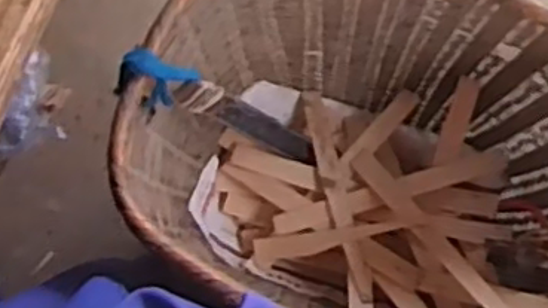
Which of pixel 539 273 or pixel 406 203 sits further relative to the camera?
pixel 406 203

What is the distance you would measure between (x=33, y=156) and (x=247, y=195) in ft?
0.81

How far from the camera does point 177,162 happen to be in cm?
82.8

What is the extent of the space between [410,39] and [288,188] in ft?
0.64

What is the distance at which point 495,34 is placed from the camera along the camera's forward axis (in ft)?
2.49

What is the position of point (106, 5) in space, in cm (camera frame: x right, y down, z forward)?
(-19.3, -17.1, 99.0)

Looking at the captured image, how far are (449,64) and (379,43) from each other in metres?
0.07

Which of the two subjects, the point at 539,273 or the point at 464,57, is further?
the point at 464,57

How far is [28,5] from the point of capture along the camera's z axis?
48.0 centimetres

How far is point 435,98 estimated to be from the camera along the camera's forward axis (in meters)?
0.87

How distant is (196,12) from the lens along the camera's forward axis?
0.75m

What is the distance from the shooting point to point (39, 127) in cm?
80.3

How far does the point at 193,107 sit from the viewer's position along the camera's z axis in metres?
0.72

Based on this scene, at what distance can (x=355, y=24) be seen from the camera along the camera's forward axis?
82.5 centimetres

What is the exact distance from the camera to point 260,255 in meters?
0.88

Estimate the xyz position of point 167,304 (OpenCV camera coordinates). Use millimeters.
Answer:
(-67, 94, 545)

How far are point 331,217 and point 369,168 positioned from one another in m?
0.06

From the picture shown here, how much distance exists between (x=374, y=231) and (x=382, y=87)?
0.500ft

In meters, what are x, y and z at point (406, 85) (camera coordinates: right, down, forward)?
(0.136, -0.070, 0.876)

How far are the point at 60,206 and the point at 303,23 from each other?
1.171 ft
